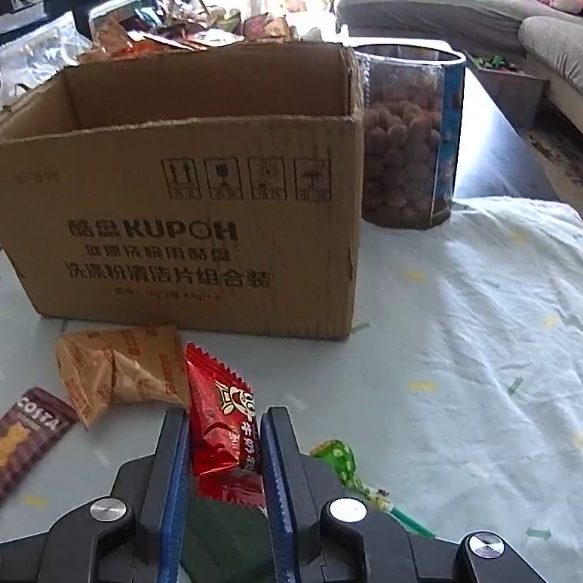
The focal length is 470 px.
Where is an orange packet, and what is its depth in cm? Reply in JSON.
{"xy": [121, 369], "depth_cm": 25.4}
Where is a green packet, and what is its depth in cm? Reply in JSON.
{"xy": [226, 553], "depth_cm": 19.2}
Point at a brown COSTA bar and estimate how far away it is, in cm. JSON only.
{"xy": [11, 455], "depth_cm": 24.3}
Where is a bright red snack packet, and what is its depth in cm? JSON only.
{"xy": [222, 425], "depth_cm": 10.9}
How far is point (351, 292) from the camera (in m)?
0.257
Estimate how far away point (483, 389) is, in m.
0.242
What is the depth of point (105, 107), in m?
0.354
